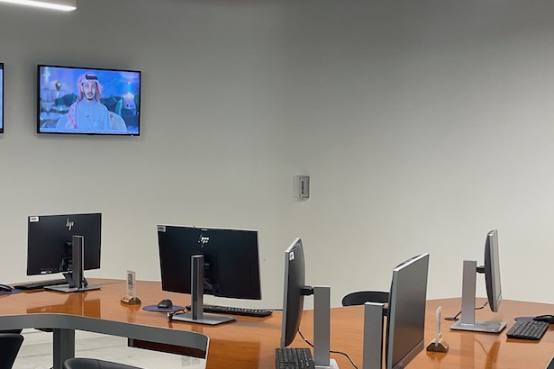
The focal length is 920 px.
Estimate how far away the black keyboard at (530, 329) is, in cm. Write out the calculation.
Opposite edges: (509, 327), (547, 331)
Physical size ≈ 18.6 cm
Size in the image = sqrt((547 - 509)^2 + (331 - 327)^2) = 38 px
Depth = focal length * physical size / size in the image = 920 * 18.6 / 38 = 450.3 cm
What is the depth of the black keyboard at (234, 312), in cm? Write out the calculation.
Opposite edges: (203, 308), (272, 314)
Physical size ≈ 36.8 cm
Size in the image = sqrt((272 - 203)^2 + (314 - 308)^2) = 69 px
Depth = focal length * physical size / size in the image = 920 * 36.8 / 69 = 490.7 cm
